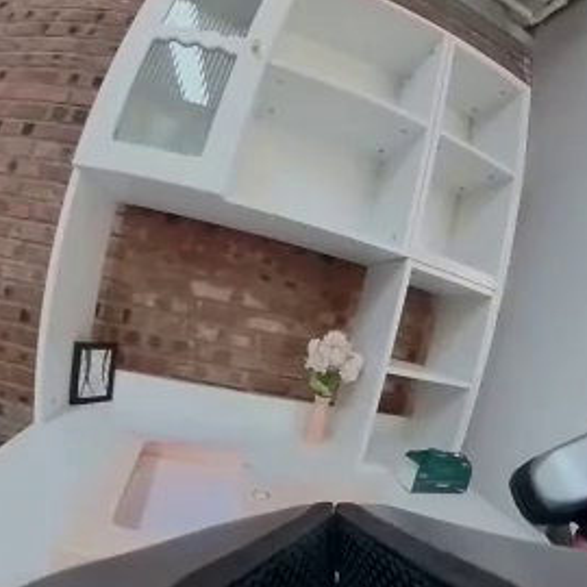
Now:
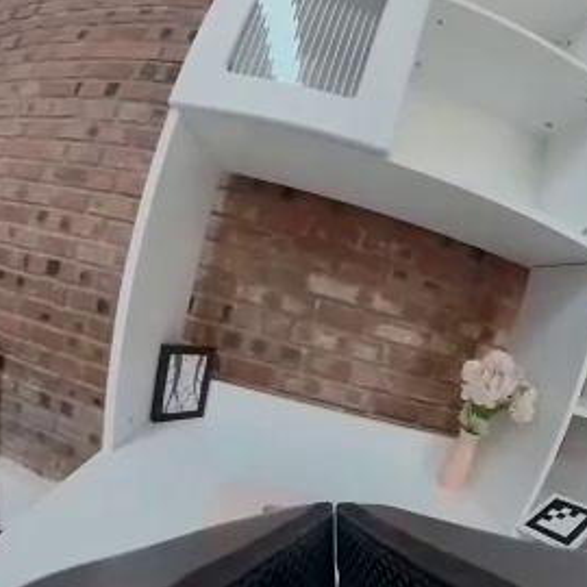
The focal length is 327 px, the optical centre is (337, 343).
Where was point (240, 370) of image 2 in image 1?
[140, 362]
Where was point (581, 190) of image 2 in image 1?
[394, 206]
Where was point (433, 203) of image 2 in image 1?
[271, 225]
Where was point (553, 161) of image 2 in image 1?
[383, 180]
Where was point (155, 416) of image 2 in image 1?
[72, 400]
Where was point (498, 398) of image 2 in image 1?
[329, 365]
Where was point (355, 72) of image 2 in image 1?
[204, 136]
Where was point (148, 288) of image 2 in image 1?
[64, 298]
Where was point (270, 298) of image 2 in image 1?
[161, 302]
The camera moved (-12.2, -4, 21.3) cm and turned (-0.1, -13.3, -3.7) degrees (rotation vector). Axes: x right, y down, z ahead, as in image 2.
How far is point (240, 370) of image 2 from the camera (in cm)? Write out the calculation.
Same point in image 1: (140, 362)
Lens distortion: too large to triangulate
Depth: about 73.7 cm
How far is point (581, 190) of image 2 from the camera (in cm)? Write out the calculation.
Same point in image 1: (394, 206)
Lens distortion: too large to triangulate
Depth: about 50.4 cm
